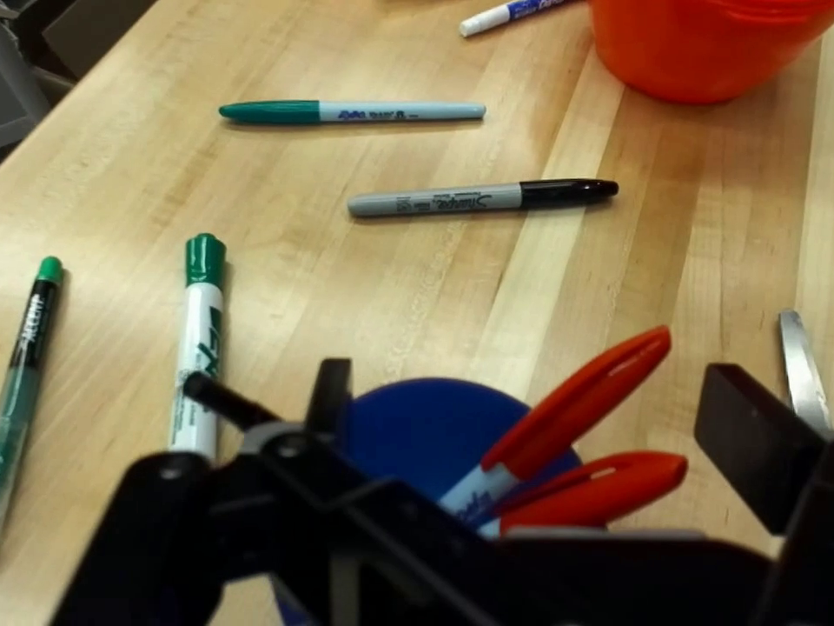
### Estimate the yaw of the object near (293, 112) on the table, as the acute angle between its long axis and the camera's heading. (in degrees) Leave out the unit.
81

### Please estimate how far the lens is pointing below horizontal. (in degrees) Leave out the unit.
61

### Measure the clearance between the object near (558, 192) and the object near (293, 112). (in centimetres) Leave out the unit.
5.2

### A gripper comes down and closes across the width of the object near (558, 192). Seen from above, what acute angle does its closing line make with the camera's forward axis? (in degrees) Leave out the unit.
5

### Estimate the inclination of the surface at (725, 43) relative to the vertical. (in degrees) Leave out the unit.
16

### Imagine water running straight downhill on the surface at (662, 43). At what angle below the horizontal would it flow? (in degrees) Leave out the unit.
76

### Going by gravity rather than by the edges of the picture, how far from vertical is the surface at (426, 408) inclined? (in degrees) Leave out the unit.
88

